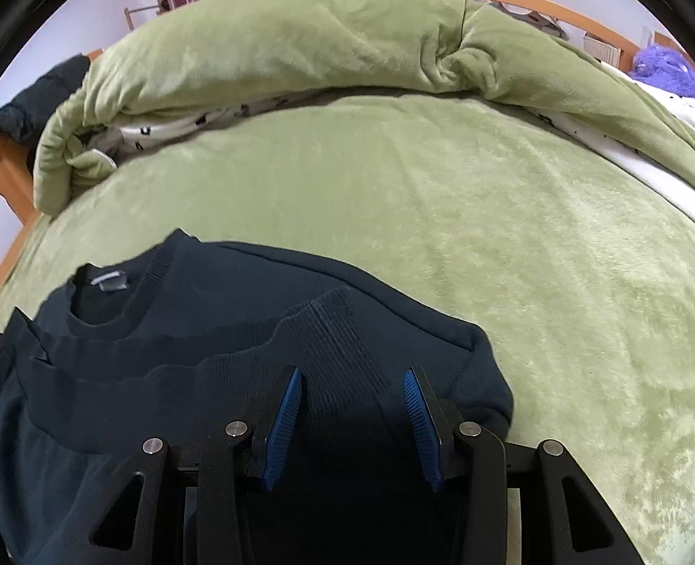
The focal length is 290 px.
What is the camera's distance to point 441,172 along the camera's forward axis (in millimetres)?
218

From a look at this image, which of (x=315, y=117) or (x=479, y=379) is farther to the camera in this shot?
(x=315, y=117)

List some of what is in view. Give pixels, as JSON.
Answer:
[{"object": "bed", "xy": [300, 52]}]

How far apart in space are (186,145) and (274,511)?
18.20 inches

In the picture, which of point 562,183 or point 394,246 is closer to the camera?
point 394,246

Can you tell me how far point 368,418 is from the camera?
103 mm

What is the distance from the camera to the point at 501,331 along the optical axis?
5.26 inches

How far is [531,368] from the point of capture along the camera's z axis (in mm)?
119

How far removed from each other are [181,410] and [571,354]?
0.661 ft

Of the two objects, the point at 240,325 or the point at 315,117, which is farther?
the point at 315,117

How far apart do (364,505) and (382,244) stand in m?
0.14

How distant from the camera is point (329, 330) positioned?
12.6cm

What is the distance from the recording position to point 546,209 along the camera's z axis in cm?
18.1

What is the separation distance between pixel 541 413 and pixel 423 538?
7.9 cm

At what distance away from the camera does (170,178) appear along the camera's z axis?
0.30 meters

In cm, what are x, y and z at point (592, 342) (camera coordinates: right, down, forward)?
(14.0, 3.2, 11.8)

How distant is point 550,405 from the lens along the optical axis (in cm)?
10.5

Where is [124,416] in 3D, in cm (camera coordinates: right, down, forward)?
(-12.5, 7.2, 11.1)
